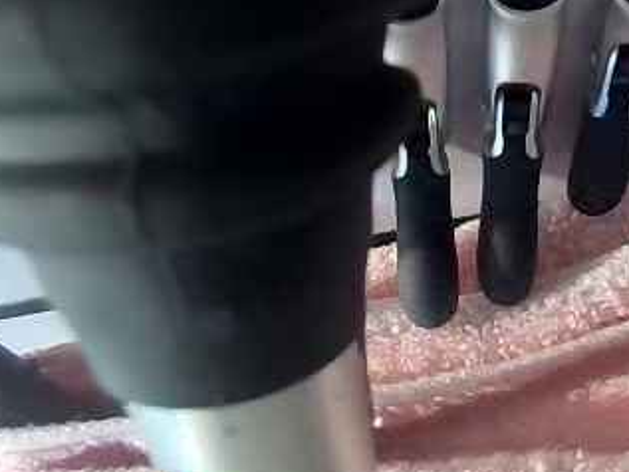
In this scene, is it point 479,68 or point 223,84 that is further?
point 479,68

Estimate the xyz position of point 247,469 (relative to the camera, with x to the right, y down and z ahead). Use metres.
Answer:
(-0.008, 0.026, 0.068)

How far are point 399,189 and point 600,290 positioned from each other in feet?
0.165

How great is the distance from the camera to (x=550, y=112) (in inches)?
4.76

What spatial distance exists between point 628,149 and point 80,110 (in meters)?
0.107

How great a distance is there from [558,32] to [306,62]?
78 mm

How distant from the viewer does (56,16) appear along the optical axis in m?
0.046

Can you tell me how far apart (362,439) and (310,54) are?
0.049 metres

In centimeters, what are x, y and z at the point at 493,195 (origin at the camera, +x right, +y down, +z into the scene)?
(3.9, -0.9, 12.7)

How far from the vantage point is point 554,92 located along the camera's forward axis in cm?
11.9

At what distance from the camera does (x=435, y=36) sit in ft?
0.375

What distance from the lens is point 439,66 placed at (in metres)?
0.119

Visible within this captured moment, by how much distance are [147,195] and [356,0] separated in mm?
24

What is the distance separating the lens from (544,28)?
107mm

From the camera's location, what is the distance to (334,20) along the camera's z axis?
52mm

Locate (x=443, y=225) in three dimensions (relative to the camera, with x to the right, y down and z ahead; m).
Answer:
(0.029, -0.002, 0.130)

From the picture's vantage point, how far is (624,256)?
0.408 ft

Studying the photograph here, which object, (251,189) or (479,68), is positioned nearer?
(251,189)

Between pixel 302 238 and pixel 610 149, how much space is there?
9.0cm

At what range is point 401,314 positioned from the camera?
0.138 metres

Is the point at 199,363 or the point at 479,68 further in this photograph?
the point at 479,68
